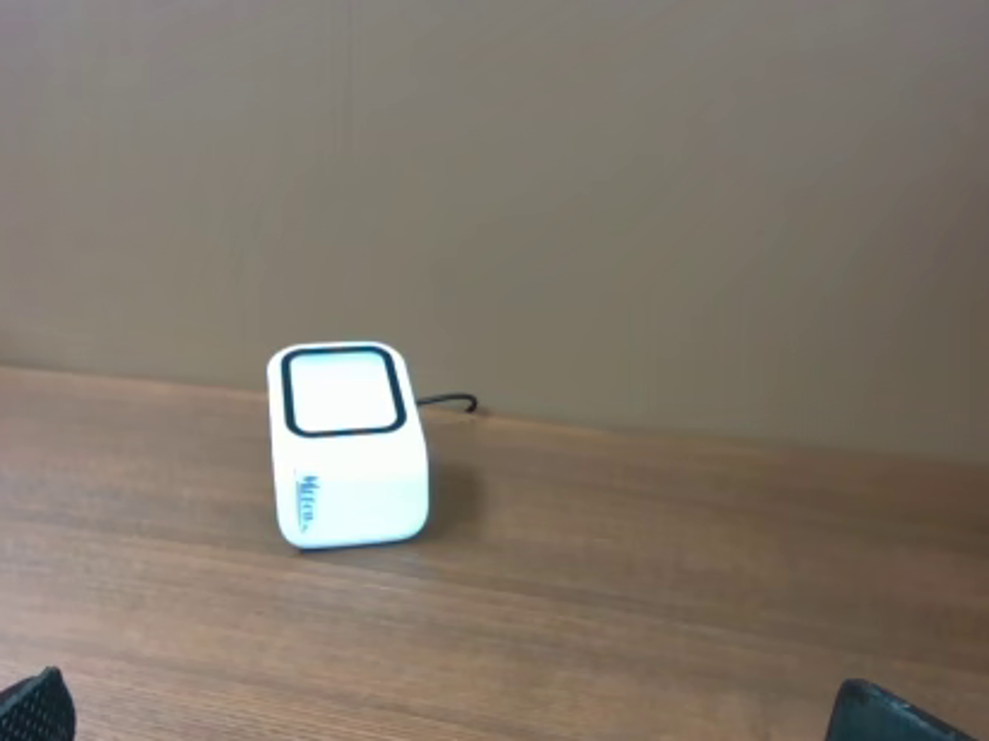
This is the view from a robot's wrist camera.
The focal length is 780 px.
**Question:** To pick up the white barcode scanner, how wide is it across?
**Answer:** 0.090 m

**Question:** In this picture, how far from the camera is the white barcode scanner?
**Answer:** 0.465 m

